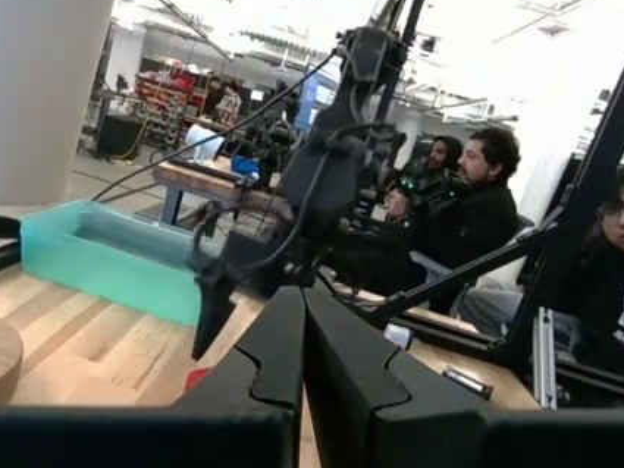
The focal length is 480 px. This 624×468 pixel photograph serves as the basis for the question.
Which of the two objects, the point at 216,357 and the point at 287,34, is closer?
the point at 216,357

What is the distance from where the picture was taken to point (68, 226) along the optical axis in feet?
1.924

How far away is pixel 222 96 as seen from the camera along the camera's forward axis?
3.808 metres

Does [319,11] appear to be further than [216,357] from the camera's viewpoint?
Yes

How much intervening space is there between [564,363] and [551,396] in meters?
0.110

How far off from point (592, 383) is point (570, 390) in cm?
3.6

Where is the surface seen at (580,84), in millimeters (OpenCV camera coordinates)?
(2015, -1137, 3839)

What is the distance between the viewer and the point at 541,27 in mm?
3933

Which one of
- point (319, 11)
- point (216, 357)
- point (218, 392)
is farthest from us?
point (319, 11)

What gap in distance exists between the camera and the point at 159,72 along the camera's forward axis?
3752 mm

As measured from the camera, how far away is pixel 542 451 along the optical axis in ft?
0.120

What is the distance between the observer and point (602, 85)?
12.340ft

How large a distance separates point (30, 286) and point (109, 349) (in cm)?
12.5

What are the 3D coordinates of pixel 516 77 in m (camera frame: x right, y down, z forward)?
(1.627, -1.271, 4.037)

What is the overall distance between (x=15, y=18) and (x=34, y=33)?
0.011m

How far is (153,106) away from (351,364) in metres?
4.068

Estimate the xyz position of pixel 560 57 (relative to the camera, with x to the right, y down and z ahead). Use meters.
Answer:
(1.900, -1.367, 3.904)

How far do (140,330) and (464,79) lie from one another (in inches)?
164.41

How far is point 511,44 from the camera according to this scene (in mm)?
4001

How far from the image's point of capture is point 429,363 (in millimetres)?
614

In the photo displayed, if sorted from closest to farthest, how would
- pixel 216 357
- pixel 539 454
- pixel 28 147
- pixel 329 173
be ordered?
pixel 539 454, pixel 28 147, pixel 329 173, pixel 216 357

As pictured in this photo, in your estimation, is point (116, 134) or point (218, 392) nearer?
point (218, 392)

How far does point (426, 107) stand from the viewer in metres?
4.215
